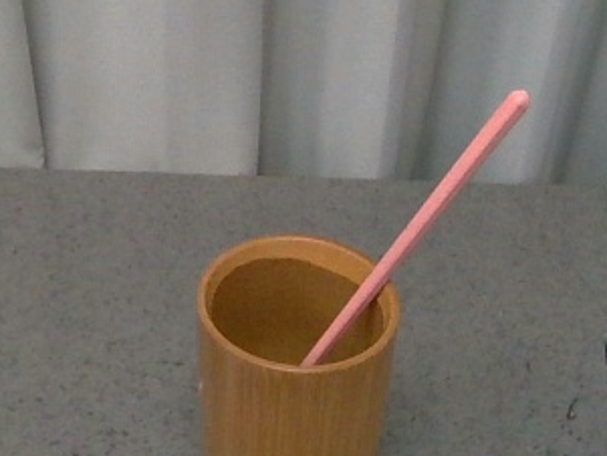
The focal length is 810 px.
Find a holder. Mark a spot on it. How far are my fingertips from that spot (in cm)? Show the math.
Where the fingertips would meet: pixel (259, 319), depth ≈ 10.0 cm
Holder: pixel (293, 402), depth ≈ 30.3 cm
Forward = object depth − fingertip depth = 30.3 − 10.0 = 20.3 cm
Right of the fingertips ≈ 2.9 cm
Down from the fingertips ≈ 7.7 cm
Distance = √(forward² + right² + down²) = √(20.3² + 2.9² + 7.7²) = 21.9 cm
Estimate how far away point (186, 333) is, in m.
0.491
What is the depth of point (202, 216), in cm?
59.3
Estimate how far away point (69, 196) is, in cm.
61.4
